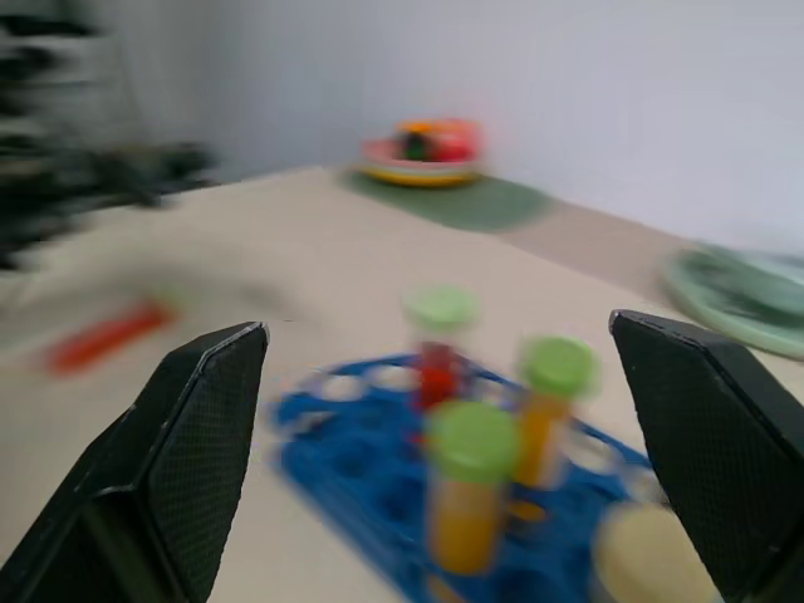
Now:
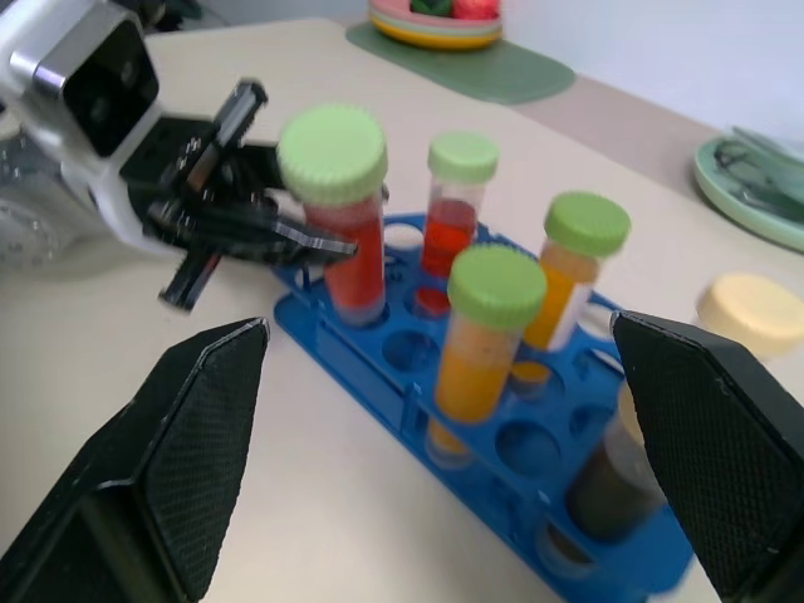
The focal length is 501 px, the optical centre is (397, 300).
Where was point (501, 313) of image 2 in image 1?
[476, 470]
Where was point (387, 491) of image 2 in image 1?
out of view
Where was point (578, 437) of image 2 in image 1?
[578, 582]
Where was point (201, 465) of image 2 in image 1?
on the gripper
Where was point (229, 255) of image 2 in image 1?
hidden
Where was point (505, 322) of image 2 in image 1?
[481, 477]
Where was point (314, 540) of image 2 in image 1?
out of view
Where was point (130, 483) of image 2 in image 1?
on the gripper
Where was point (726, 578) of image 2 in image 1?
on the gripper
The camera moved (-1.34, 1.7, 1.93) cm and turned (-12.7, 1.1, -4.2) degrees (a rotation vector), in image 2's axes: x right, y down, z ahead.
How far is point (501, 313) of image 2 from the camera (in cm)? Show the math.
Match in image 1: (476, 470)
Lens distortion: small
Corrected for the turn = (476, 470) rotated by (12.7, -1.1, 4.2) degrees = (454, 357)
Parallax in x = 454 - 501 = -47 px
Pixels from centre = 454 - 397 = 57 px
Depth = (focal length × move right - pixels from centre × move ahead) / parallax = (501 × (-1.34) - 57 × 1.93) / (-47) = (-671.34 - 110.01) / (-47) = -781.35 / (-47) = 16.6 cm
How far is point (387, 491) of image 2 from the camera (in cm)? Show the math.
Match in image 1: out of view, so can't triangulate
Depth ≈ 24.1 cm
